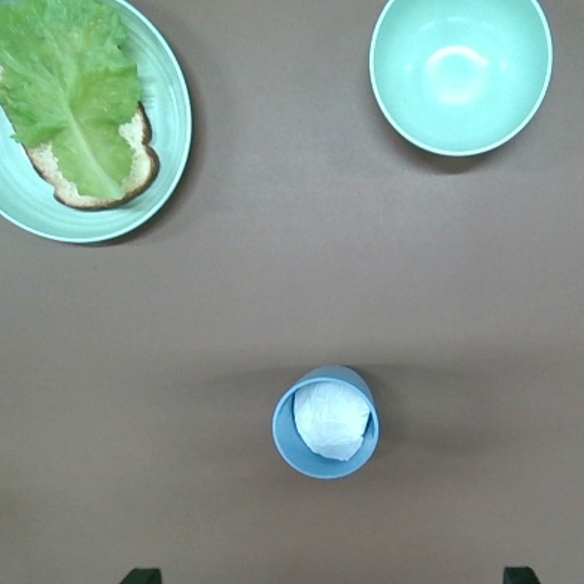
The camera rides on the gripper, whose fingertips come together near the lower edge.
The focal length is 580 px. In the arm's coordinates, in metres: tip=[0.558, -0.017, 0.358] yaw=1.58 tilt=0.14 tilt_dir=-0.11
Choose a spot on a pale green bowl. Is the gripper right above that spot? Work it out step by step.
Pale green bowl: at (461, 70)
Going straight down, the gripper lands at: (365, 341)
Error right in the image ≈ 0.083 m
Error up in the image ≈ 0.222 m
Image right, in the arm's axes = (cos(yaw), sin(yaw)) = (cos(1.58), sin(1.58)) = (-0.009, 1.000)
Image up, in the arm's axes = (-sin(yaw), cos(yaw)) = (-1.000, -0.009)
Move = error right × image right + error up × image up = 0.083 × (-0.009, 1.000) + 0.222 × (-1.000, -0.009) = (-0.223, 0.081) m
New position = tip + move = (0.558, -0.017) + (-0.223, 0.081) = (0.335, 0.064) m
Length of the move = √((-0.223)² + 0.081²) = 0.237 m
Lined up (within 0.02 m)? 0.237 ≥ 0.02, so no
